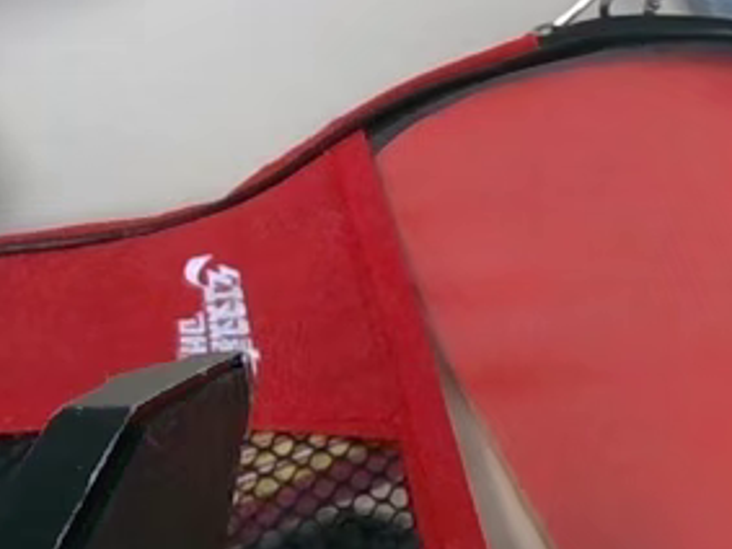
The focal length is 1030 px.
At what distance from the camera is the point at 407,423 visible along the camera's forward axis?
16.8 centimetres

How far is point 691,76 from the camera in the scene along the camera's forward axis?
217 millimetres

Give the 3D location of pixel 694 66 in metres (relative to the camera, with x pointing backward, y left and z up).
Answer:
(-0.220, -0.073, 0.046)

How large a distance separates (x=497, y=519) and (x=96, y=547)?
0.107 m

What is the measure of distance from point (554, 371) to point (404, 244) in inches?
1.52

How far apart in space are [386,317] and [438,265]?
0.020 metres

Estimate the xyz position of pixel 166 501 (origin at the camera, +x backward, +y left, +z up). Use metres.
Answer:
(-0.080, 0.015, -0.017)

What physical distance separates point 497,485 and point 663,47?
112 millimetres

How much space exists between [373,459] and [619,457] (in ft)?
0.137

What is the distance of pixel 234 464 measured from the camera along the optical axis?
0.100 metres

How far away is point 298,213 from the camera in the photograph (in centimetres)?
19.5

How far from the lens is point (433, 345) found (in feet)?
0.592

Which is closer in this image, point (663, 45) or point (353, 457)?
point (353, 457)

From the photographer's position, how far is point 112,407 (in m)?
0.079

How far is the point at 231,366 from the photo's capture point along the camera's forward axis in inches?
3.93

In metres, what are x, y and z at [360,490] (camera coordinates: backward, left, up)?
(-0.162, 0.001, -0.034)

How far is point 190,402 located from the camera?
0.086 m

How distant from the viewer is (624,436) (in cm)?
17.2

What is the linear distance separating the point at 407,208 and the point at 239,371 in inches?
4.22
